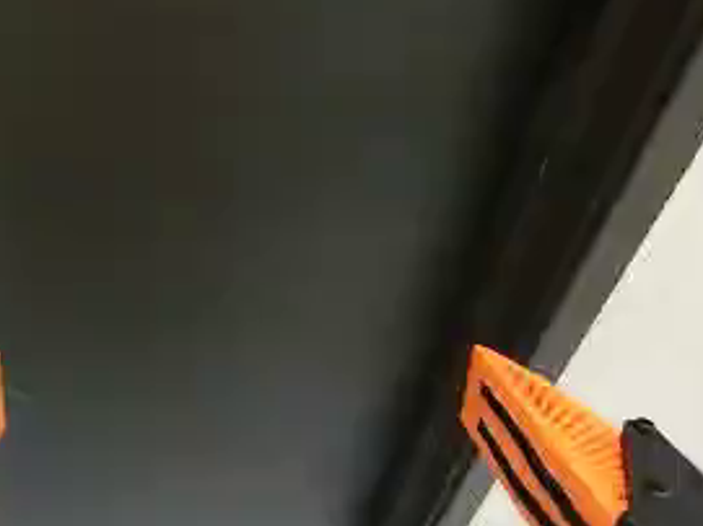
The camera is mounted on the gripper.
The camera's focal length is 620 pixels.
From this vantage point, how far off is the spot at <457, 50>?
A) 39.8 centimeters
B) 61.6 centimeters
A)
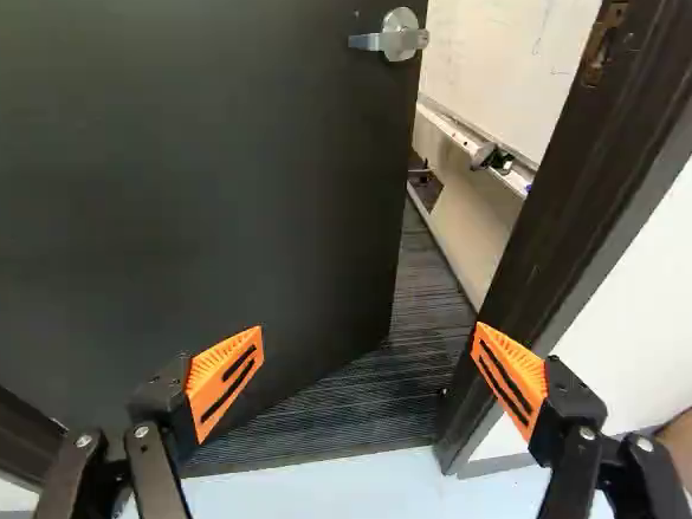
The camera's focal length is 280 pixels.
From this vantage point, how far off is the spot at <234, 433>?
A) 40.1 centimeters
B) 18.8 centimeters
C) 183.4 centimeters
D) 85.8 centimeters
D)
